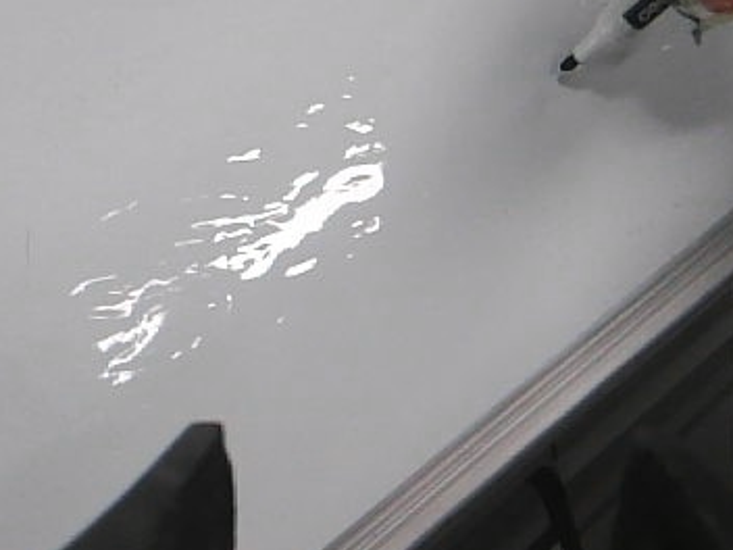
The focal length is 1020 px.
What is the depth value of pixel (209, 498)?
10.1 cm.

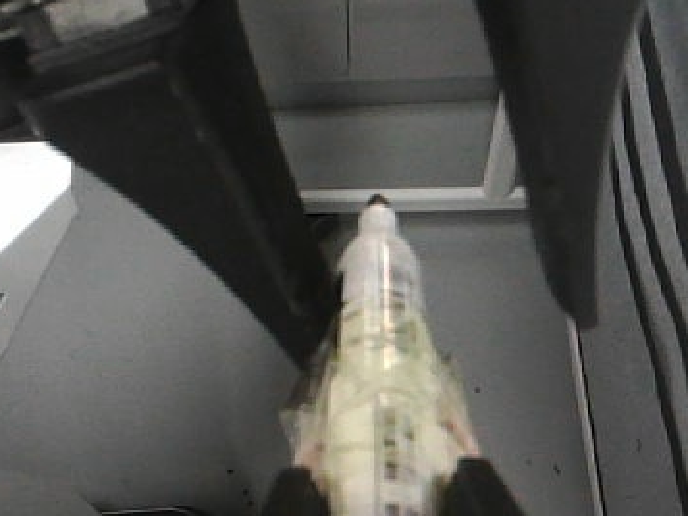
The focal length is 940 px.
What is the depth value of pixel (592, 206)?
13.5 cm.

